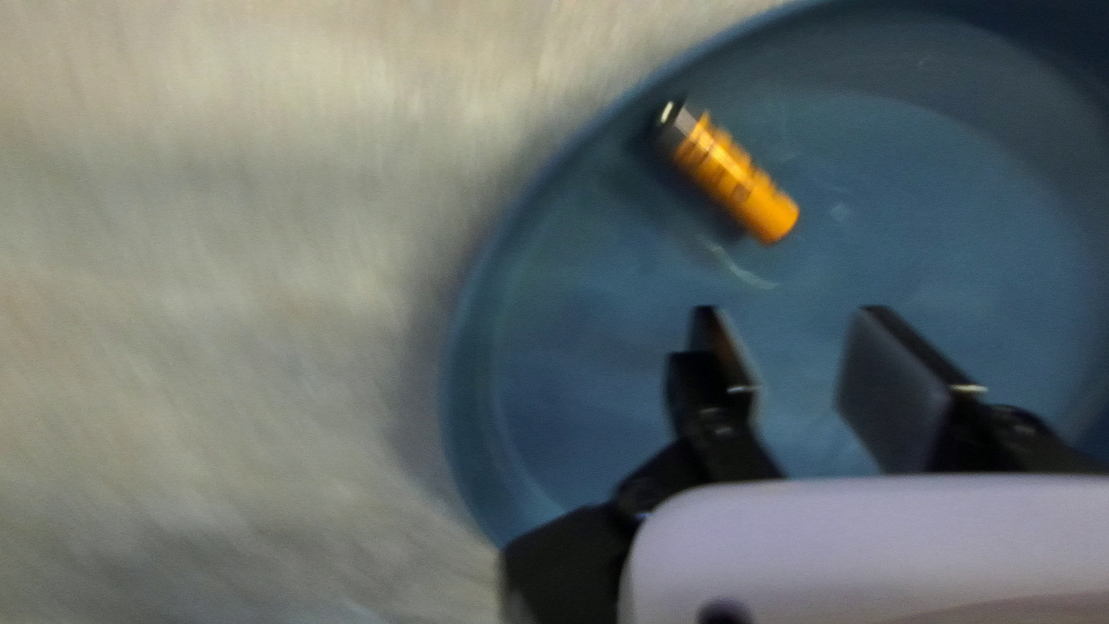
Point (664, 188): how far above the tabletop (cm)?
About 0.0cm.
